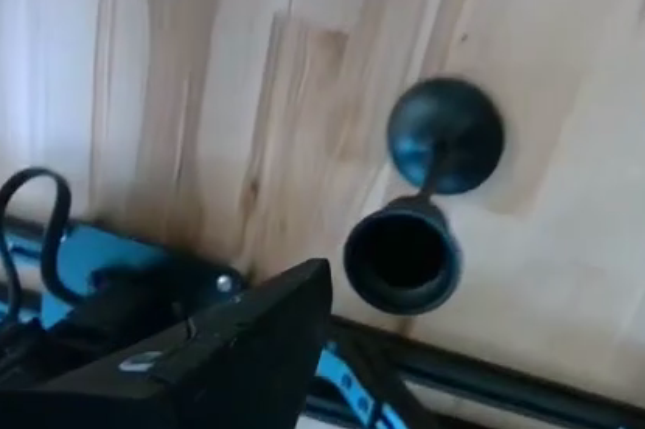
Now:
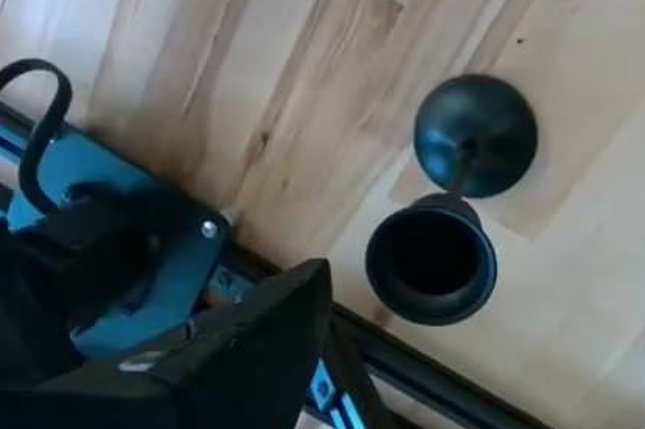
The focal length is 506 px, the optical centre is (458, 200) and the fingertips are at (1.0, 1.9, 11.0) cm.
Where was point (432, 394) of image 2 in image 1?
[469, 386]
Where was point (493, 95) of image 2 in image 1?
[450, 95]
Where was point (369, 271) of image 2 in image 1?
[351, 279]
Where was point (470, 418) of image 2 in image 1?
[511, 402]
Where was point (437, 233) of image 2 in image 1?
[405, 234]
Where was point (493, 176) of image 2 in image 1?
[470, 169]
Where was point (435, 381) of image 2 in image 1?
[469, 374]
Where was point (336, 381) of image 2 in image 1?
[373, 394]
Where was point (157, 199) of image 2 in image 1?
[171, 268]
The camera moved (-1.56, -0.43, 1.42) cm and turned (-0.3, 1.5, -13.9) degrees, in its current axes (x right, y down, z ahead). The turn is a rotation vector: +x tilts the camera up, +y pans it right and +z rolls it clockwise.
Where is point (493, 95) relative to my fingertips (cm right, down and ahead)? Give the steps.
Same point in image 1: (450, 95)
Lens distortion: small
With the camera's turn undone = (450, 95) rotated by (0.3, -1.5, 13.9) degrees = (463, 92)
Shift in x = 463 - 493 = -30 px
Pixels from centre = 463 - 458 = 5 px
Depth = (focal length * move right - pixels from centre * move ahead) / shift = (506 * (-1.56) - 5 * 1.42) / (-30) = (-789.36 - 7.1) / (-30) = -796.46 / (-30) = 26.5 cm
Right of the camera = (x - centre x) * depth / focal length = (493 - 458) * 26.5 / 506 = 1.8 cm
Down from the camera = (y - centre y) * depth / focal length = (95 - 200) * 26.5 / 506 = -5.5 cm
From the fingertips = (right, down, depth) - fingertips = (1.8, -5.5, 26.5) - (1.0, 1.9, 11.0) = (0.8, -7.4, 15.5) cm
Between the fingers? no
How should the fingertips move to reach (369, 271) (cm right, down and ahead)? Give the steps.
Same point in image 1: (351, 279)
Lens distortion: small
With the camera's turn undone = (351, 279) rotated by (0.3, -1.5, 13.9) degrees = (322, 247)
Shift in x = 322 - 369 = -47 px
Pixels from centre = 322 - 458 = -136 px
Depth = (focal length * move right - pixels from centre * move ahead) / shift = (506 * (-1.56) - (-136) * 1.42) / (-47) = (-789.36 - (-193.12)) / (-47) = -596.24 / (-47) = 12.7 cm
Right of the camera = (x - centre x) * depth / focal length = (369 - 458) * 12.7 / 506 = -2.2 cm
Down from the camera = (y - centre y) * depth / focal length = (271 - 200) * 12.7 / 506 = 1.8 cm
From the fingertips = (right, down, depth) - fingertips = (-2.2, 1.8, 12.7) - (1.0, 1.9, 11.0) = (-3.2, -0.1, 1.7) cm
Between the fingers? no
